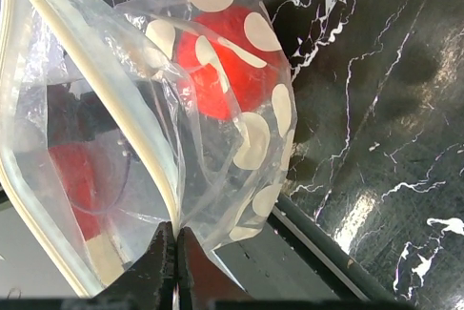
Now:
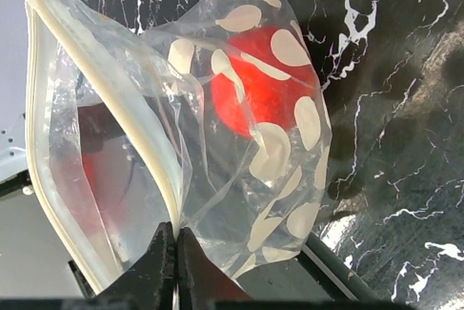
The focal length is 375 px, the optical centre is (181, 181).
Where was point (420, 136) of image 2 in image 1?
[417, 98]
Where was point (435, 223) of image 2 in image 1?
[437, 196]
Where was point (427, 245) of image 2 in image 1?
[429, 222]
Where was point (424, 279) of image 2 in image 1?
[428, 261]
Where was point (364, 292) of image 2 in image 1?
[365, 280]
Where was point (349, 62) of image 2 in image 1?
[337, 24]
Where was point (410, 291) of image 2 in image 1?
[413, 275]
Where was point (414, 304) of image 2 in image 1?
[419, 290]
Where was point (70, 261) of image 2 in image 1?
hidden
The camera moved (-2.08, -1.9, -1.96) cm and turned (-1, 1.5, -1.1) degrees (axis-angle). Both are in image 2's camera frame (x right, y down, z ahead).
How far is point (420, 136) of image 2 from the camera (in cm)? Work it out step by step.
In image 1: (417, 98)
Lens distortion: small
With the camera's turn undone = (417, 98) rotated by (1, -1.5, 1.1) degrees = (406, 97)
Parallax in y = 97 - 136 = -39 px
Pixels from centre = 97 - 181 = -84 px
Depth = (focal length * move down - pixels from centre * move ahead) / parallax = (375 * (-1.9) - (-84) * (-1.96)) / (-39) = (-712.5 - 164.64) / (-39) = -877.14 / (-39) = 22.5 cm
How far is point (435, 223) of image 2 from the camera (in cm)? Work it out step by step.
In image 1: (437, 196)
Lens distortion: too large to triangulate
Estimated depth ≈ 23.3 cm
